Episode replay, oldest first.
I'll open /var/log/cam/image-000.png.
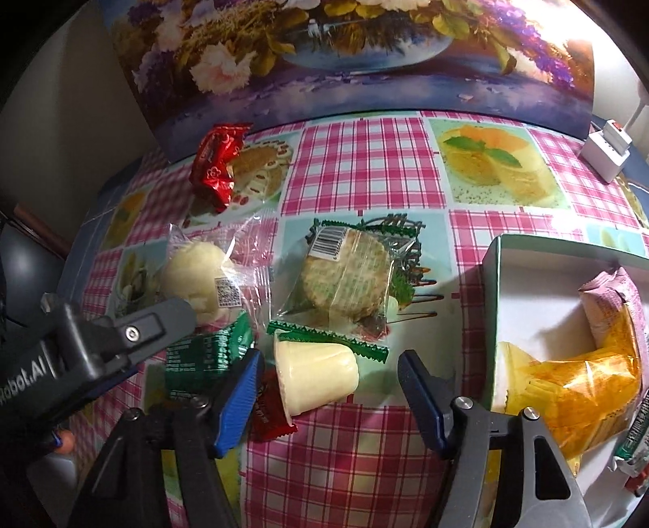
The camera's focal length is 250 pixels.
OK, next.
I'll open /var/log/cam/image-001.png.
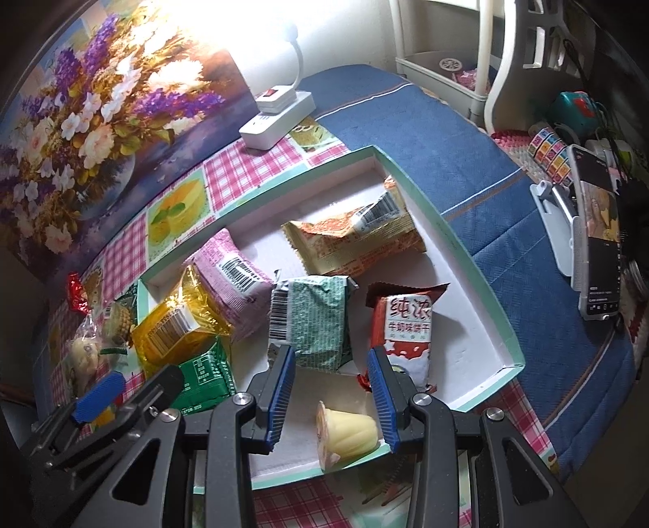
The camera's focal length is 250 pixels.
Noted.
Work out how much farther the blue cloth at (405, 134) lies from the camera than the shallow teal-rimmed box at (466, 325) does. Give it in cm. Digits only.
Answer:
8.0
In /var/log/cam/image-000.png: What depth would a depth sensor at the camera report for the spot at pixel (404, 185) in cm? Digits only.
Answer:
16.9
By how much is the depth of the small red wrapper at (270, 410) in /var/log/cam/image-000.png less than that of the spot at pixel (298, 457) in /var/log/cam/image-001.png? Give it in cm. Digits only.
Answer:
3.9
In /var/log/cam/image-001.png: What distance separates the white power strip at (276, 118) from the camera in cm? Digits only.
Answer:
26.6
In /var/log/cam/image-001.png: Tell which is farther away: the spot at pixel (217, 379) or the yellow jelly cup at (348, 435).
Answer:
spot at pixel (217, 379)
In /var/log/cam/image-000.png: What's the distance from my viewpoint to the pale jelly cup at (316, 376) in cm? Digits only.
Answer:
10.8
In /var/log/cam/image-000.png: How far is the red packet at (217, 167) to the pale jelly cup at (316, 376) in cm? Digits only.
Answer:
18.7
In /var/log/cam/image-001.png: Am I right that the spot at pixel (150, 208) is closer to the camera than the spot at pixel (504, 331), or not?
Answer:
nope
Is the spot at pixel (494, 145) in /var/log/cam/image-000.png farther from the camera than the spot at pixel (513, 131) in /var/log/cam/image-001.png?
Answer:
nope
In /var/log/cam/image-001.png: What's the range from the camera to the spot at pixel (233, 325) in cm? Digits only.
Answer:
18.0
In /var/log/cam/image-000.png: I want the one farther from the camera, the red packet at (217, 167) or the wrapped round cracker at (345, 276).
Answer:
red packet
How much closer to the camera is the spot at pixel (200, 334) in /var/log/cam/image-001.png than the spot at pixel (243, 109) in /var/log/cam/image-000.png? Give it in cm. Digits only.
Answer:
5.9
